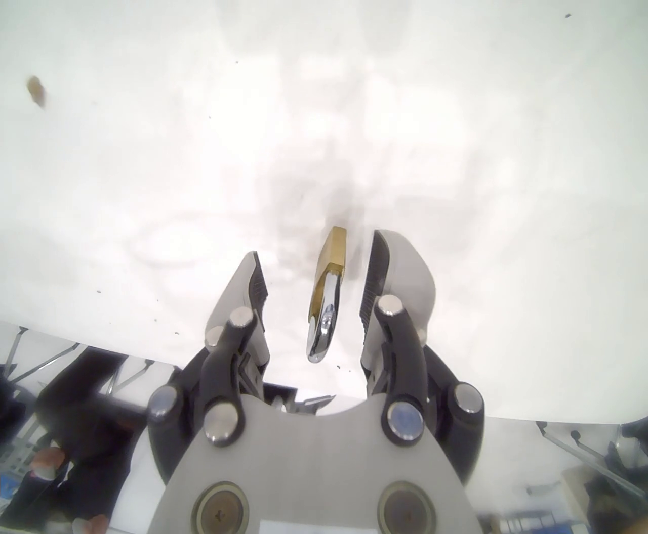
closer one (the surface at x=352, y=125, the surface at x=209, y=252) = the surface at x=352, y=125
the surface at x=553, y=214 z-depth = 11.4 cm
deeper object, the surface at x=493, y=50 vs the surface at x=92, y=303 = the surface at x=92, y=303
camera depth of the brass lock seen at x=330, y=255 = 11.3 cm
distance from camera to the surface at x=419, y=372 = 6.6 cm
